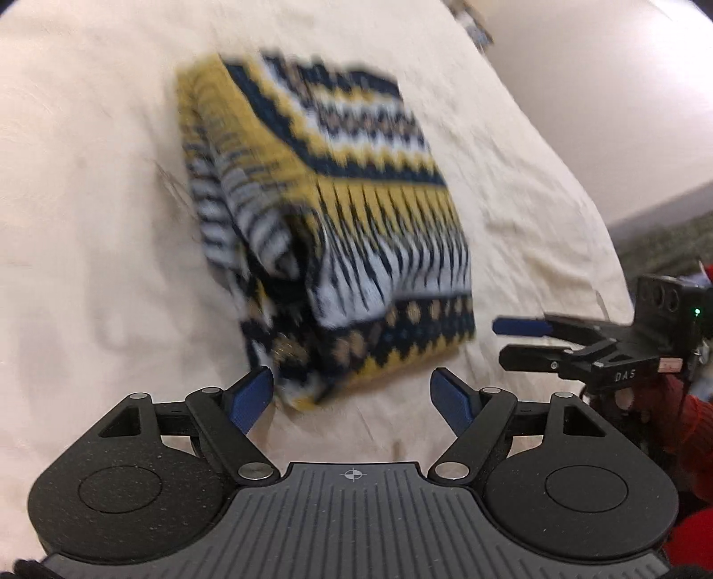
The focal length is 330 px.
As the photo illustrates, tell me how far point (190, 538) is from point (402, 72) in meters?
0.50

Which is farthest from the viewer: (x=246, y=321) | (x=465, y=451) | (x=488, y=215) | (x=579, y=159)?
(x=579, y=159)

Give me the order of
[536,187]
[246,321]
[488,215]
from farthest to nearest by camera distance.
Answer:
[536,187] → [488,215] → [246,321]

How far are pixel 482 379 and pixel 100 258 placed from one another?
273mm

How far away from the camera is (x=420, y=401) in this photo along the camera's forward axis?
0.21m

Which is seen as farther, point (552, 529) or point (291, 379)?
point (291, 379)

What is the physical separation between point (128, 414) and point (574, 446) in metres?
0.11

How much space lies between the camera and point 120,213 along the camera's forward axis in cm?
11.8

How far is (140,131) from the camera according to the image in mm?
129

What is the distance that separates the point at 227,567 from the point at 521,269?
1.651 feet

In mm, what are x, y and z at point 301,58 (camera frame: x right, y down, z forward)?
(-47, -222, 240)

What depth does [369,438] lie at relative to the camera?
0.580 ft

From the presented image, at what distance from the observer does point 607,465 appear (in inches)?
2.05

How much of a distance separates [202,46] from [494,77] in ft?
3.60

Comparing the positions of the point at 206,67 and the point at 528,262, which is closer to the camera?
the point at 206,67

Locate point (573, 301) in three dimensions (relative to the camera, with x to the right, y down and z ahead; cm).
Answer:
(41.4, -0.6, 53.6)

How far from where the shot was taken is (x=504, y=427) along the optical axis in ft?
0.25

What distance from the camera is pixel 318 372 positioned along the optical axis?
0.16 meters

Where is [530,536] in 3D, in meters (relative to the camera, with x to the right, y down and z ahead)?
(0.031, 0.040, 0.042)

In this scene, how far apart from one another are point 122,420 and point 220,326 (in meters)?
0.07

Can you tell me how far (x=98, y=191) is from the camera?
0.11m

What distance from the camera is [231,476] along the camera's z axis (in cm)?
5.8

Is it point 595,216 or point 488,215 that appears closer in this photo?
point 488,215
